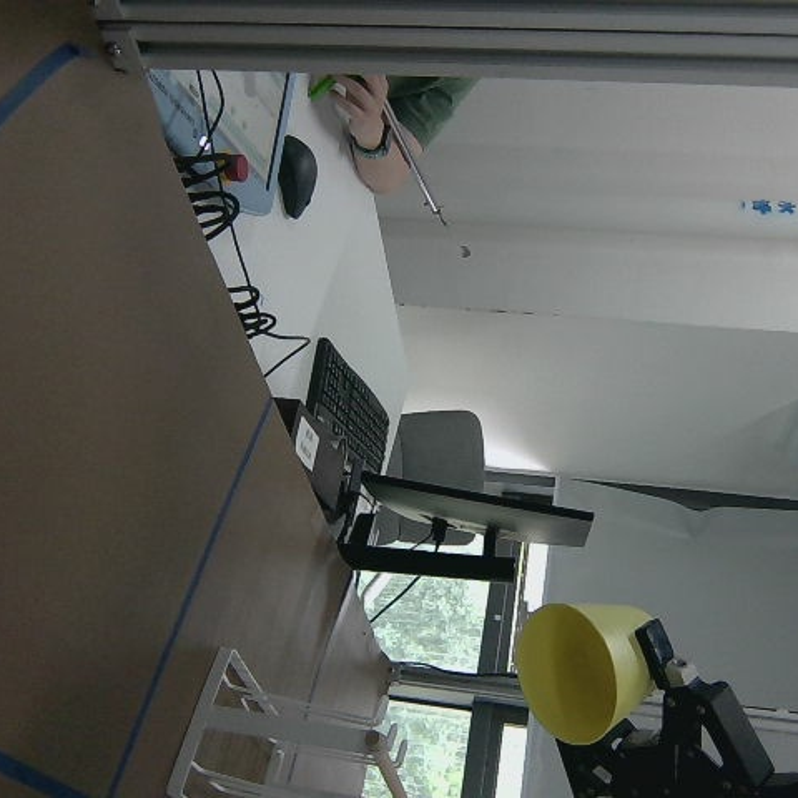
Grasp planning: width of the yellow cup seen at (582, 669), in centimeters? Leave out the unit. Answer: 8.2
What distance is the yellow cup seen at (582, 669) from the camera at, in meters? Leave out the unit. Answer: 0.506
